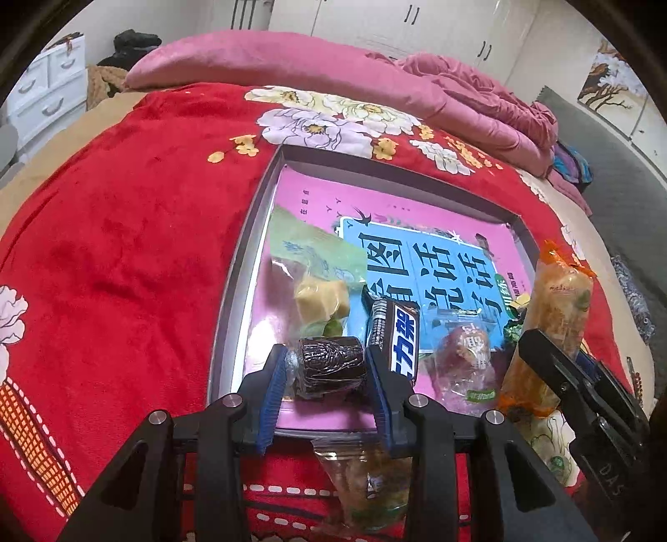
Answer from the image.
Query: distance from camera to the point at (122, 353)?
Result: 110 mm.
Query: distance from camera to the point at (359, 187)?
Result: 239 mm.
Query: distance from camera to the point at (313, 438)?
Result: 90 mm.
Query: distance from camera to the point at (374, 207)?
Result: 228 mm.
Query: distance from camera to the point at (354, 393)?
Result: 129 mm.
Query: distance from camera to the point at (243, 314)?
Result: 142 mm.
